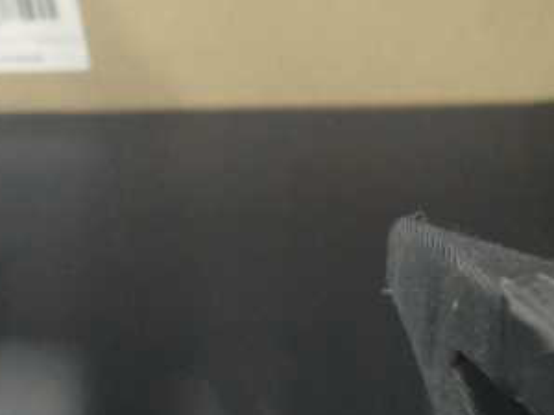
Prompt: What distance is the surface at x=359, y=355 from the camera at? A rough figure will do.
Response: 0.36 m

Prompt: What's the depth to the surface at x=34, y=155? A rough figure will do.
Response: 0.41 m

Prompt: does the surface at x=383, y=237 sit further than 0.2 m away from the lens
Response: yes

